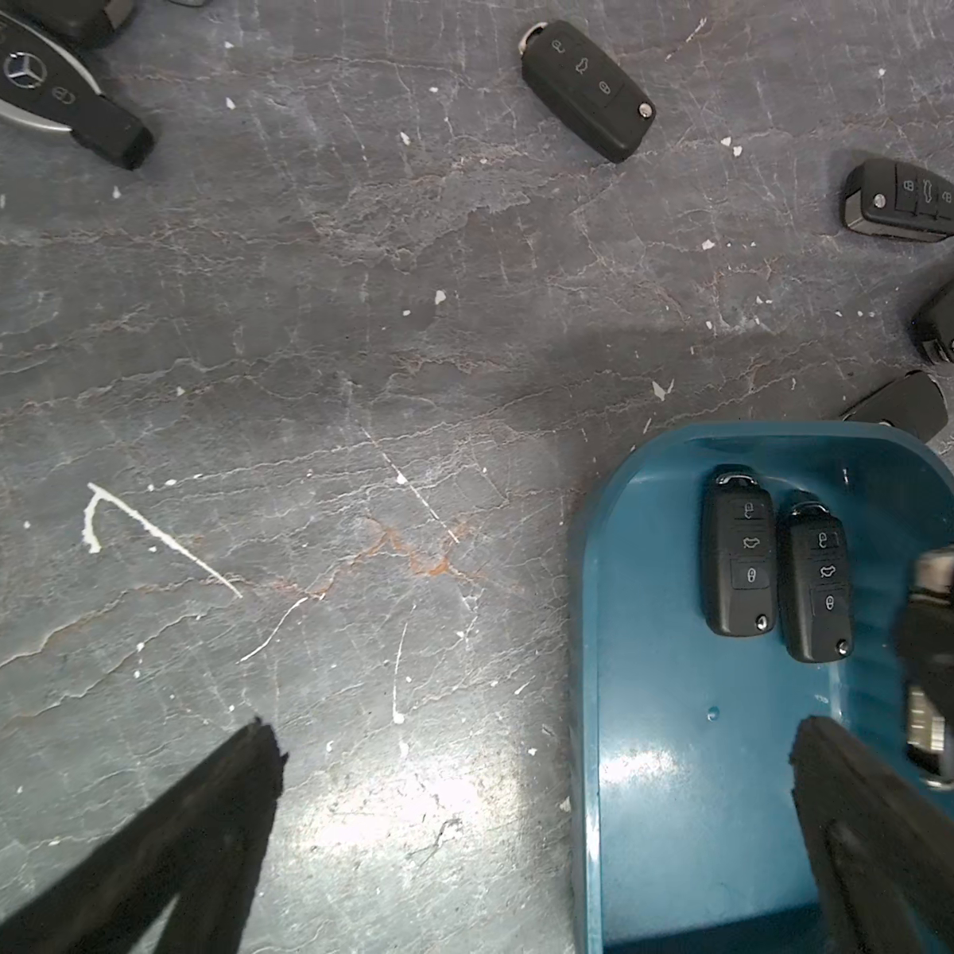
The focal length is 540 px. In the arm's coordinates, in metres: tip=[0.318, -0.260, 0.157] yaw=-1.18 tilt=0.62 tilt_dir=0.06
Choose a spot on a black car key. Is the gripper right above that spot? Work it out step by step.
Black car key: pixel (572, 74)
Spot straight below the gripper: (463, 618)
Error right in the image ≈ 0.043 m
Error up in the image ≈ 0.228 m
Image right, in the arm's axes = (cos(yaw), sin(yaw)) = (cos(-1.18), sin(-1.18)) = (0.381, -0.925)
Image up, in the arm's axes = (-sin(yaw), cos(yaw)) = (0.925, 0.381)
Move = error right × image right + error up × image up = 0.043 × (0.381, -0.925) + 0.228 × (0.925, 0.381) = (0.227, 0.047) m
New position = tip + move = (0.318, -0.260) + (0.227, 0.047) = (0.545, -0.213) m
Distance to move = √(0.227² + 0.047²) = 0.232 m
Lined up (within 0.02 m)? 0.232 ≥ 0.02, so no
